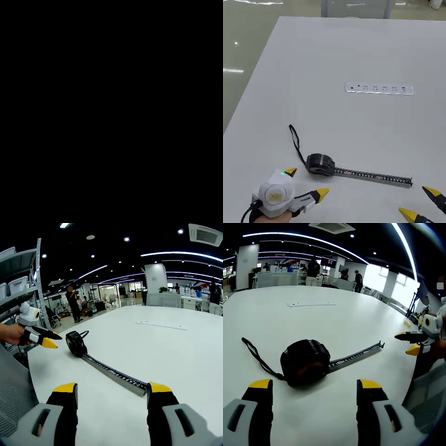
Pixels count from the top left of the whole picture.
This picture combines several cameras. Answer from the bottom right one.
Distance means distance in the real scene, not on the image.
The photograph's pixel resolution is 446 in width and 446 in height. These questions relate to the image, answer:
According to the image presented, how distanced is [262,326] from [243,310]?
206 millimetres

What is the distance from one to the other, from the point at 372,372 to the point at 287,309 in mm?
412

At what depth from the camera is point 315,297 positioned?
648 millimetres

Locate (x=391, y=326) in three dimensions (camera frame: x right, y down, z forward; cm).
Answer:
(40.2, -5.8, 61.0)

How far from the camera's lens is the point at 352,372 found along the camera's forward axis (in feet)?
0.740

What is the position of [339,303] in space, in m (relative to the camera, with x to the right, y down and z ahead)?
(0.040, -0.207, 0.651)

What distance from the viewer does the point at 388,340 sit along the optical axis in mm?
425

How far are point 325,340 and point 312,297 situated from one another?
0.434 meters

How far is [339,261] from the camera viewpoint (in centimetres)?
561.5

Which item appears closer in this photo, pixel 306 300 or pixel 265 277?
pixel 306 300

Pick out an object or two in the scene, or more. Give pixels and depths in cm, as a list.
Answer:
- case (306, 361): 12.7 cm

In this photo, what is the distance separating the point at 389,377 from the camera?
23.8 cm

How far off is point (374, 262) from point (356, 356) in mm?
7115

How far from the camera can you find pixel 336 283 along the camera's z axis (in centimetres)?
180.0

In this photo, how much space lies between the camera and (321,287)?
1.078 m

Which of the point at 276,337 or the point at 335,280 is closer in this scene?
the point at 276,337

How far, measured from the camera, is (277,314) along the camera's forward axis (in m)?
0.343

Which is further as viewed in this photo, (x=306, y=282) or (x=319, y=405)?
(x=306, y=282)
